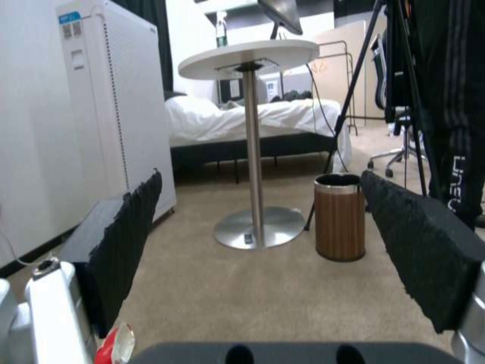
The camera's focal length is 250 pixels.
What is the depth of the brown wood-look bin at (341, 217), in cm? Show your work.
Physical size ≈ 20.5 cm
Endpoints: (315, 217), (364, 217)
Size in pixels = 364 - 315 = 49 px
Distance = focal length × physical size / size in pixels = 250 × 20.5 / 49 = 104.6 cm
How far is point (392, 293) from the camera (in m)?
0.871
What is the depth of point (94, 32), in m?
1.259
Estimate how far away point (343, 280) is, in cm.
97.0
